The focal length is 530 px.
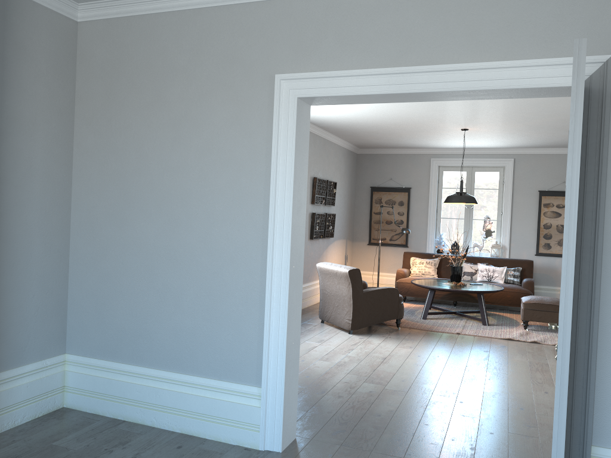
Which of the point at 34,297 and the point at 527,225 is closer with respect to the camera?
the point at 34,297

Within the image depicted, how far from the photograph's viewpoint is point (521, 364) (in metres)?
5.28

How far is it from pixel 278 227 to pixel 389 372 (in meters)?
2.36

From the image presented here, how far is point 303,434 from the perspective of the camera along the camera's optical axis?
11.0 ft

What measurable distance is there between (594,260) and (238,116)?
2.07m

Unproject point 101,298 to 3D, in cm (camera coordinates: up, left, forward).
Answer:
(-49, 138, 357)

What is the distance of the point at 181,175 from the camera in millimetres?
3346

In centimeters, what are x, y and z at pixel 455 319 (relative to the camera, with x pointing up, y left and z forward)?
(-133, -213, 752)

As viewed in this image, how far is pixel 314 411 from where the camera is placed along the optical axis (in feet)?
12.3

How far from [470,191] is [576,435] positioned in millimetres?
7507

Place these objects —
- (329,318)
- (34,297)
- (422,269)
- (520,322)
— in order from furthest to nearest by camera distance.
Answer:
(422,269)
(520,322)
(329,318)
(34,297)

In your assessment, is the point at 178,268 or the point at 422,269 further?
the point at 422,269

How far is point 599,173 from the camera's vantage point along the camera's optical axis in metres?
2.48

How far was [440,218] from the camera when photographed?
9.86 meters

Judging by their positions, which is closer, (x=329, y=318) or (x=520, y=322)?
(x=329, y=318)

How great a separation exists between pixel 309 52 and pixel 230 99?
56 centimetres

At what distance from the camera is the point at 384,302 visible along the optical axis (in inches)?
255

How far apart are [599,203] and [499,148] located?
7.31 m

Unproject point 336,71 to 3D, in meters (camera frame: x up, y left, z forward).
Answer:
(0.86, -0.17, 2.93)

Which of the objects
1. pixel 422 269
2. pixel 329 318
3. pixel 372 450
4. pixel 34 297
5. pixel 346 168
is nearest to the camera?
pixel 372 450

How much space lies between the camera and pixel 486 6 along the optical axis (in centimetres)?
269

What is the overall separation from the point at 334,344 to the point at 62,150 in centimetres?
343

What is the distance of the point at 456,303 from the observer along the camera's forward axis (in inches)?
336
